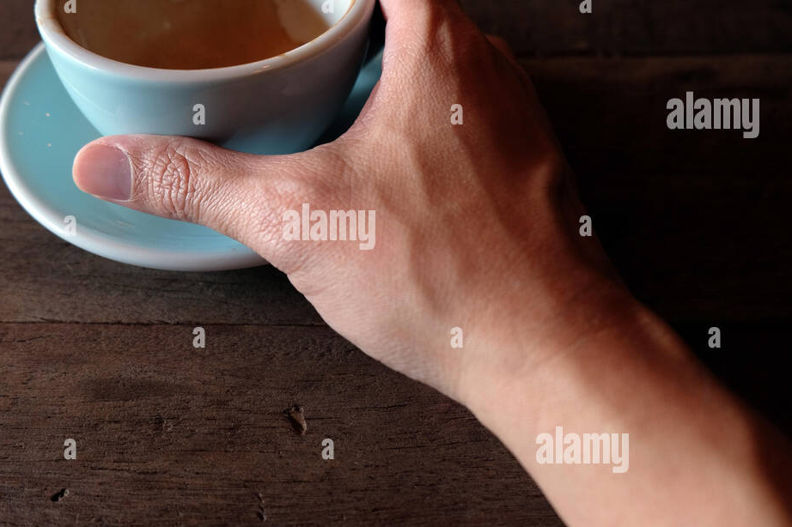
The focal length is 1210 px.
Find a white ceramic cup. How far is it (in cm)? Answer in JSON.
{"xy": [235, 89], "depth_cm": 36.9}
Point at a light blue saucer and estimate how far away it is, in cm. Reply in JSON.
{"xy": [98, 221], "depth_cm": 39.5}
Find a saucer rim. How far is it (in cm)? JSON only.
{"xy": [86, 232], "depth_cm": 38.7}
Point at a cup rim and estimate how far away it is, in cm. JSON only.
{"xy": [202, 75], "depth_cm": 36.5}
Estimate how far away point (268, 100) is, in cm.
38.0
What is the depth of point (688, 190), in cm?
43.1
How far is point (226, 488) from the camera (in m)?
0.354
